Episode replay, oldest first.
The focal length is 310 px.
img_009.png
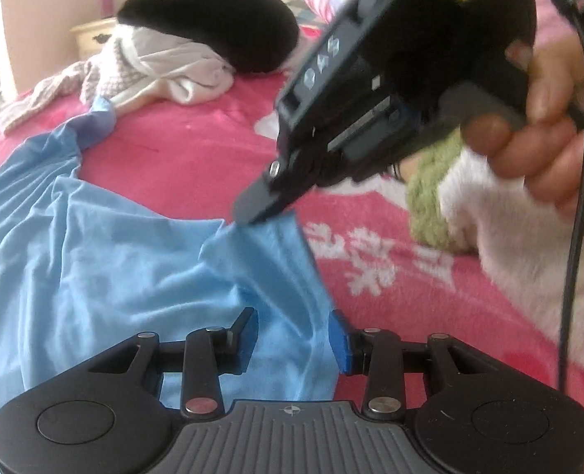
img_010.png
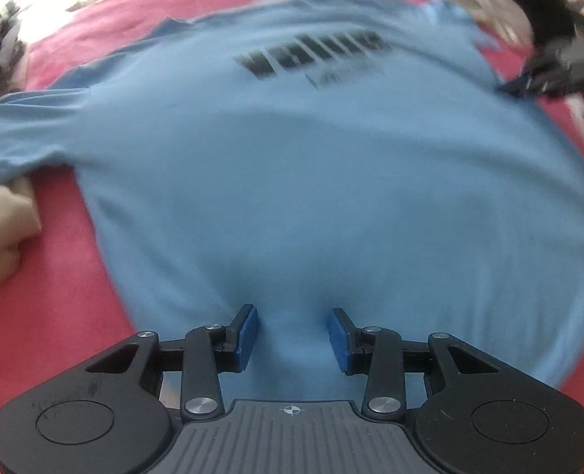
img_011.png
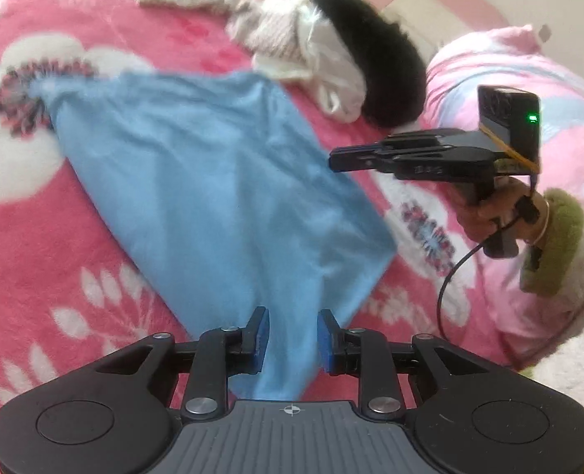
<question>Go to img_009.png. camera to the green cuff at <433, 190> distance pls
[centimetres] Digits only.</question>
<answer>22.5</answer>
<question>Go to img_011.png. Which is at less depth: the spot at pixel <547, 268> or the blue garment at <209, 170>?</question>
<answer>blue garment at <209, 170></answer>
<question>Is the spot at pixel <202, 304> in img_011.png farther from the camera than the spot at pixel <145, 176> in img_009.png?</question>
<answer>no</answer>
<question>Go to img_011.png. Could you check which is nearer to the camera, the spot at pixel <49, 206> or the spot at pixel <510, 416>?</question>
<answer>spot at pixel <510, 416></answer>
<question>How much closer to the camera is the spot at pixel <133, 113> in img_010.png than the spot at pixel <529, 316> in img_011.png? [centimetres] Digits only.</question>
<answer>12.1</answer>
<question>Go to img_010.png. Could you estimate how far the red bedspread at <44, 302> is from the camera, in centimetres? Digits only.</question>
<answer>15.3</answer>
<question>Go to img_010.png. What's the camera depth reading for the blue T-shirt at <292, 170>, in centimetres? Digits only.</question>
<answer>20.3</answer>
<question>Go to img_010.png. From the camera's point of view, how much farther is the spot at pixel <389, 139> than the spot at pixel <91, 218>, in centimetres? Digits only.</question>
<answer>3.8</answer>
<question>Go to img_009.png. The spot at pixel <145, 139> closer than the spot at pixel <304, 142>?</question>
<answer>no</answer>
